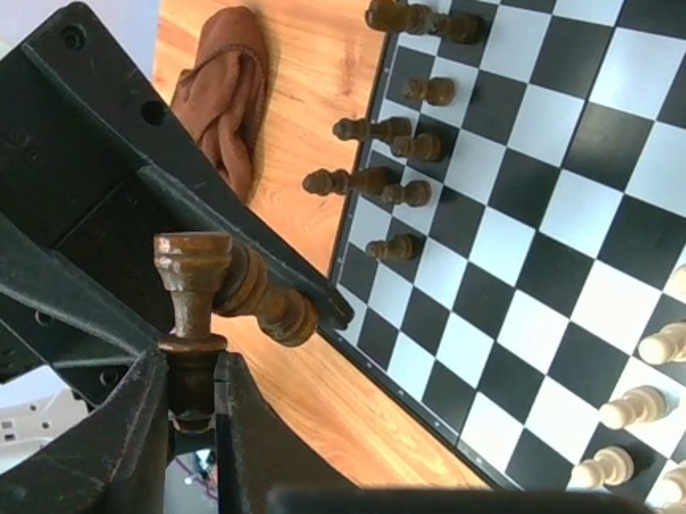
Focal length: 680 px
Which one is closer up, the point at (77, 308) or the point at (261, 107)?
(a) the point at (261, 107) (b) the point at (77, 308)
(b) the point at (77, 308)
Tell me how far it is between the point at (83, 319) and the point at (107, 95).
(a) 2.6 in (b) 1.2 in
(a) 2.6 in
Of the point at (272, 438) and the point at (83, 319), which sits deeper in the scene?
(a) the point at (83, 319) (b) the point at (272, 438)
(a) the point at (83, 319)
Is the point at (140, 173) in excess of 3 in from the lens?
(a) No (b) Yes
(b) Yes
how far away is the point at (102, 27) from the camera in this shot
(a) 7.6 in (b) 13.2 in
(a) 7.6 in
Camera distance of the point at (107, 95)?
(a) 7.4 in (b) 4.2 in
(a) 7.4 in
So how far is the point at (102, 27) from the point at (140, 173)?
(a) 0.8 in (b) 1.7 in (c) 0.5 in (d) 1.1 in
(b) 1.7 in
